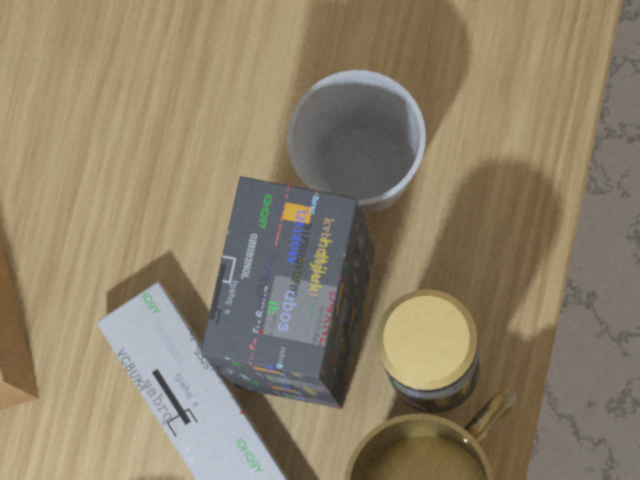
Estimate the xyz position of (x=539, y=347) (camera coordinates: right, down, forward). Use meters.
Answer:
(0.128, 0.063, 1.241)

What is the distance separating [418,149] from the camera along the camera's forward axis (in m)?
1.186

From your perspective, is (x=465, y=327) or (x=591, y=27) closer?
(x=465, y=327)

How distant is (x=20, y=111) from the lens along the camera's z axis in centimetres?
129.3

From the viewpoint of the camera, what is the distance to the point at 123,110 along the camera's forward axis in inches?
50.70

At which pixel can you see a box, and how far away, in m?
(290, 292), 1.096 m

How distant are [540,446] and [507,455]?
625 mm

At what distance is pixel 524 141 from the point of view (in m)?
1.264

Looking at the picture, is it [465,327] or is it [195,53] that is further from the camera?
[195,53]

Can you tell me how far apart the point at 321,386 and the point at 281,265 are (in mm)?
74

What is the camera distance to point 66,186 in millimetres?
1282

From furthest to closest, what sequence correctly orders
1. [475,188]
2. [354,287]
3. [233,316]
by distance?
[475,188], [354,287], [233,316]

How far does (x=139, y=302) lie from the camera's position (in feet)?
4.026

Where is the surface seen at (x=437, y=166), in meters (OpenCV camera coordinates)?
(0.070, -0.044, 1.265)

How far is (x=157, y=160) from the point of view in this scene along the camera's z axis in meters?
1.280

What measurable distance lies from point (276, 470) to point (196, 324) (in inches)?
4.33

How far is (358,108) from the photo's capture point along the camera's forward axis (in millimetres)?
1240

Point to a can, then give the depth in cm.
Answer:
(429,350), 111.1 cm

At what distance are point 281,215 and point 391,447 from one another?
196 mm
